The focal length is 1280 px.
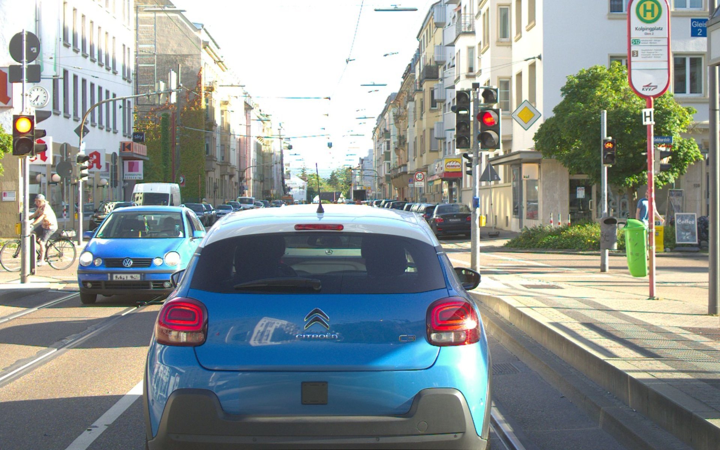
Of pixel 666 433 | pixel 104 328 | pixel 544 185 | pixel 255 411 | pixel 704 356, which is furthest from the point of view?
pixel 544 185

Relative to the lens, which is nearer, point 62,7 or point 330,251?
point 330,251

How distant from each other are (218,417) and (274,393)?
0.28 metres

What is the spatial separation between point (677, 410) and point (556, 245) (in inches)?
1315

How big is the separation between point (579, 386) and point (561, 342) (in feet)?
6.57

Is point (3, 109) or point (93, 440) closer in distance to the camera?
point (93, 440)

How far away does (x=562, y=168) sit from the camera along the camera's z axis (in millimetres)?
49116

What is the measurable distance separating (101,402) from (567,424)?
3478 millimetres

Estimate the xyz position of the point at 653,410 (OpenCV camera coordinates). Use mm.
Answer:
(1876, 1194, 8148)

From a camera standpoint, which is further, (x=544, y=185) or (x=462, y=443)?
(x=544, y=185)

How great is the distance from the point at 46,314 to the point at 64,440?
9736 mm

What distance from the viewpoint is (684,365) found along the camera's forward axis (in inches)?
376

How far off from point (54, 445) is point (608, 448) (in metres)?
3.43

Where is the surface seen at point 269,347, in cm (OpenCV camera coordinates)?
(-41, 58, 590)

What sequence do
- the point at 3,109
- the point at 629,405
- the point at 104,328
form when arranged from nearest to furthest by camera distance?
1. the point at 629,405
2. the point at 104,328
3. the point at 3,109

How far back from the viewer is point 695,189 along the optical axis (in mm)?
49493

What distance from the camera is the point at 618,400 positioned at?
908 cm

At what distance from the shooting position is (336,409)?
5.95 meters

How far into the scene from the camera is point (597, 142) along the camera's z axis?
3940 cm

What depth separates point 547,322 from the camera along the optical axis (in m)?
12.7

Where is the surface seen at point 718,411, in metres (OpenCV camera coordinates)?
(2.04, 1.07, 7.27)

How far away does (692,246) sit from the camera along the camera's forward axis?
39.2 metres

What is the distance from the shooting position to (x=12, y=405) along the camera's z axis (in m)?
9.70
